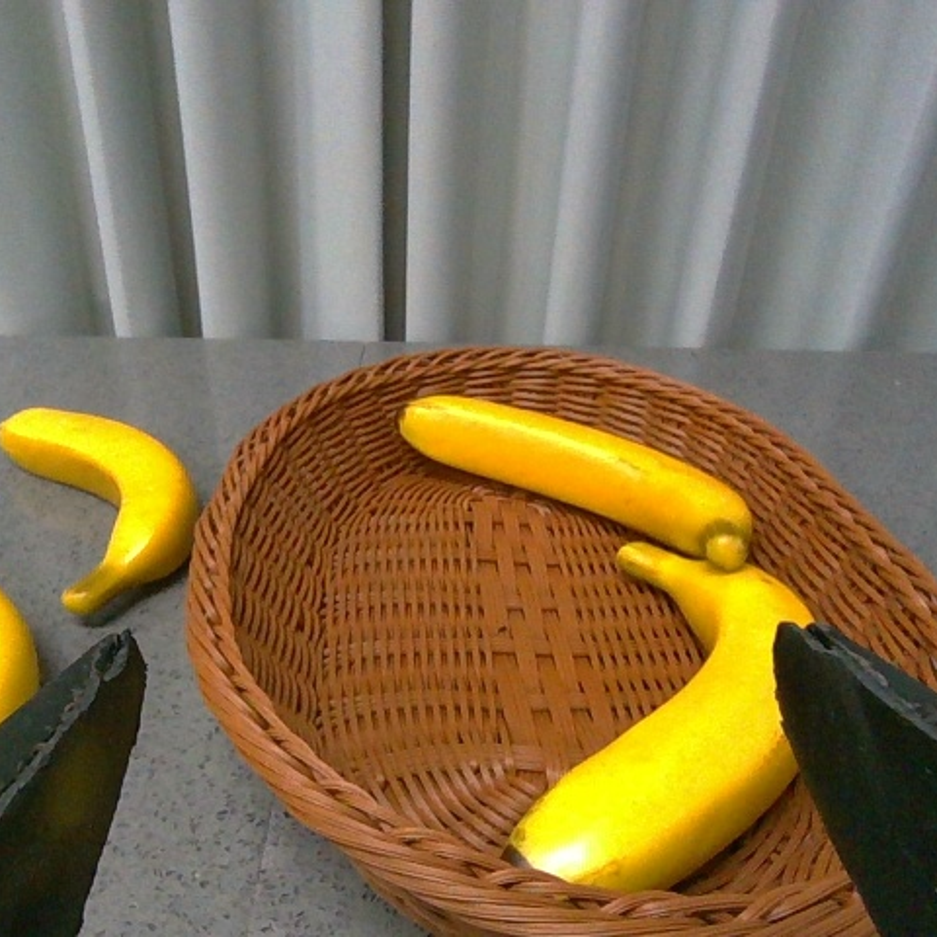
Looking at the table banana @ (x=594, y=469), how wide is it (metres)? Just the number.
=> 0.039
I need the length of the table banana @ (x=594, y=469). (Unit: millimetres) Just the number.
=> 179
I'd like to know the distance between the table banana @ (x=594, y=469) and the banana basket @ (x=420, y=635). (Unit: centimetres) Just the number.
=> 12.5
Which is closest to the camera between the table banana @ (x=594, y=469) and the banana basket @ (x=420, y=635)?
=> banana basket
